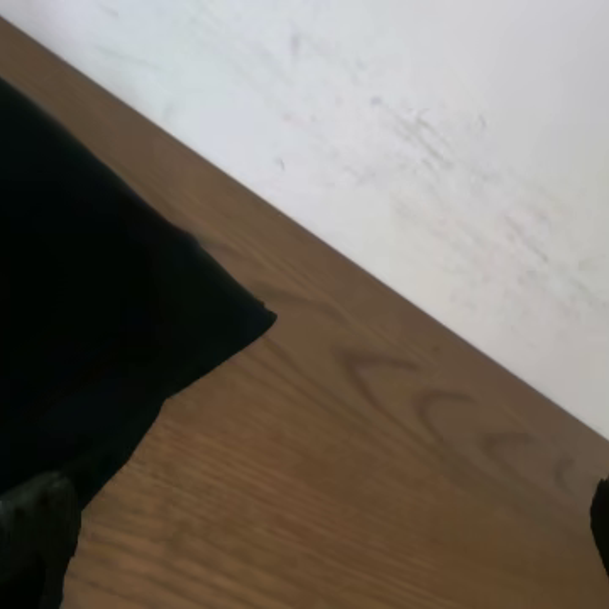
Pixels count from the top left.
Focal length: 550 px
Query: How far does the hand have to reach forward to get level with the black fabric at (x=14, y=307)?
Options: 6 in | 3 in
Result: 6 in
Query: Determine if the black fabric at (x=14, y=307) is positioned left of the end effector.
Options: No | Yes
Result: Yes
